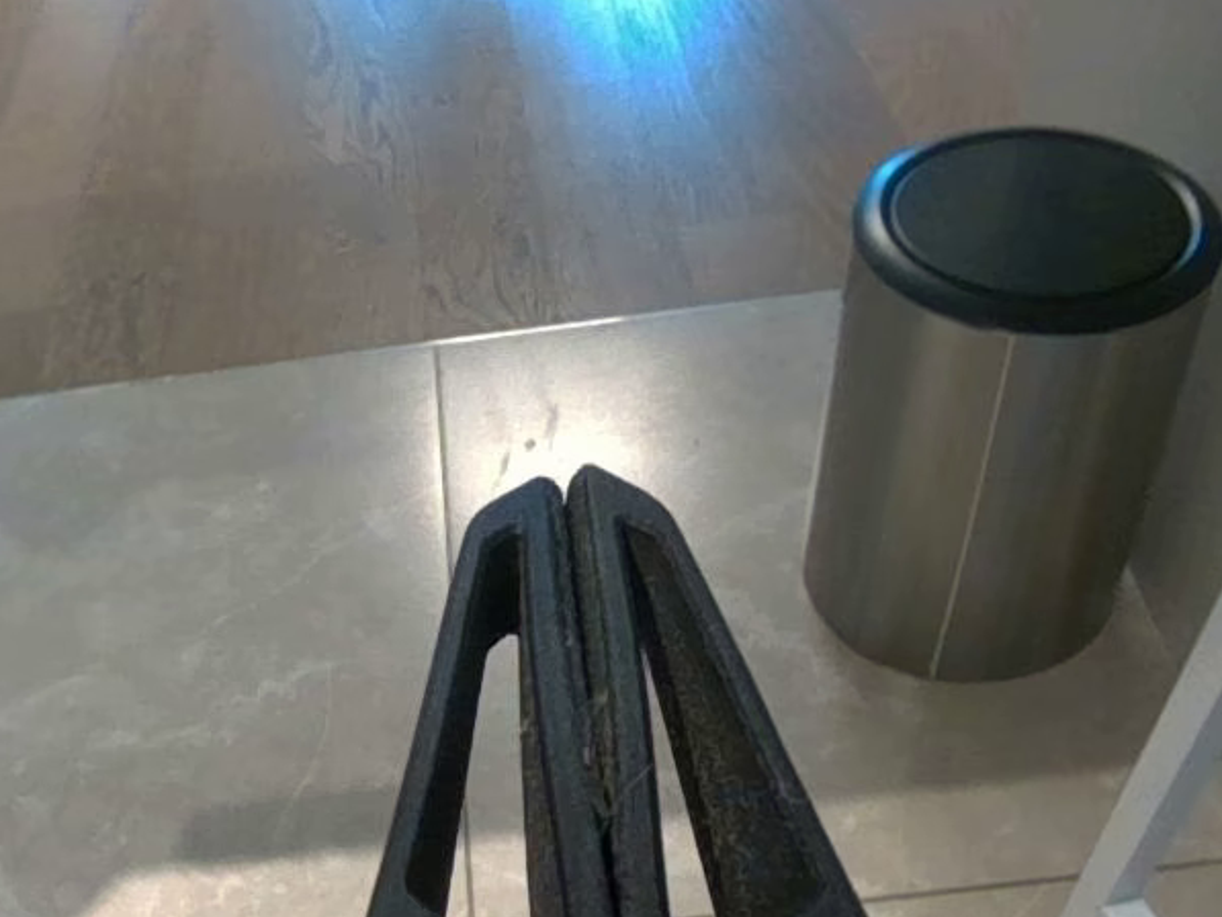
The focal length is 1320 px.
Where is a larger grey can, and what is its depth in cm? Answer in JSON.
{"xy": [1018, 402], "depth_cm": 73.9}
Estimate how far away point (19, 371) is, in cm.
123.8
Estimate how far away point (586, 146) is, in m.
1.383
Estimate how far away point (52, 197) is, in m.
1.428
